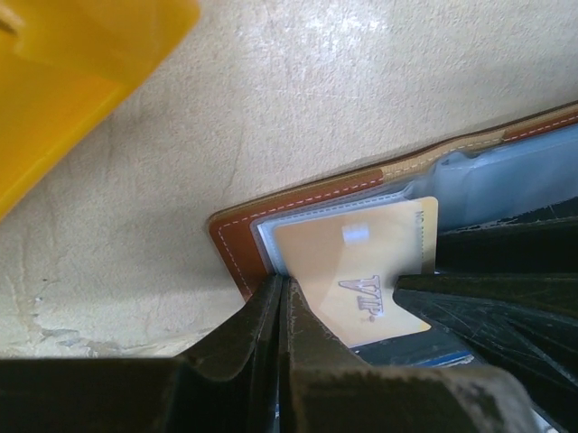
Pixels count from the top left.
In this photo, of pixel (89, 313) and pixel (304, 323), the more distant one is pixel (89, 313).
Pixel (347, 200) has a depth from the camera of 12.5 cm.
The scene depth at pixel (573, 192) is 14.7 cm.
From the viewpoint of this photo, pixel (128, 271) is 12.9 cm away.
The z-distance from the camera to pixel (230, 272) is 13.5 cm.
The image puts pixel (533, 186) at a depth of 14.0 cm.
